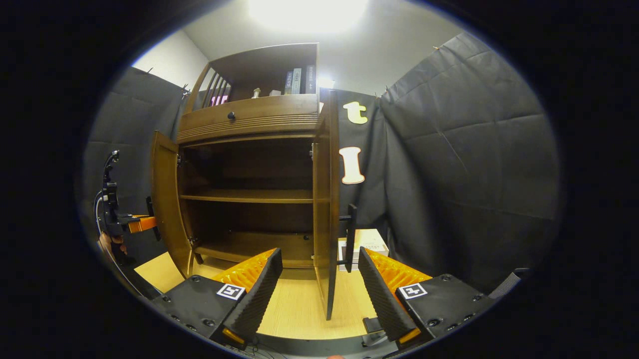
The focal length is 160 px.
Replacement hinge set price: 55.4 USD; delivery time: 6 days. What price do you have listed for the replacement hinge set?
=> The replacement hinge set is listed at 55.4 USD.
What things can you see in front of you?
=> Wooden cabinet, books, black curtains, letter shapes, gripper fingers
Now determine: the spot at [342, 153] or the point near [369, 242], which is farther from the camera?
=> The spot at [342, 153]
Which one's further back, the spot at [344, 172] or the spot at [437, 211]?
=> The spot at [344, 172]
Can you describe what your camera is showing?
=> A brown wooden cabinet with its doors open stands on a pale wooden surface, with black curtains around it and your gripper in the foreground.
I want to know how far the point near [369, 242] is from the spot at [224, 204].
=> Approximately 814 millimetres
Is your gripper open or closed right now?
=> Open
